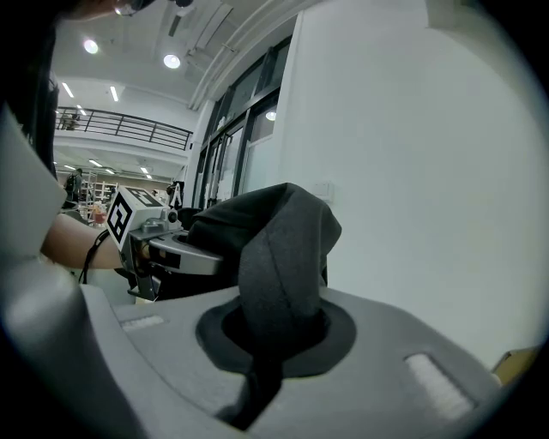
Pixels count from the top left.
[INFO] depth to the point at x=352, y=236: 1.5 feet
[INFO] the point at x=278, y=144 camera range: 2.4 feet
[INFO] estimated depth of the point at x=228, y=177: 6.5 feet
[INFO] the point at x=389, y=201 depth from viewpoint: 1.2 feet
[INFO] further back: the point at x=174, y=198 or the point at x=185, y=126: the point at x=185, y=126
[INFO] the point at x=174, y=198 → the point at x=185, y=126 length: 9.7 feet
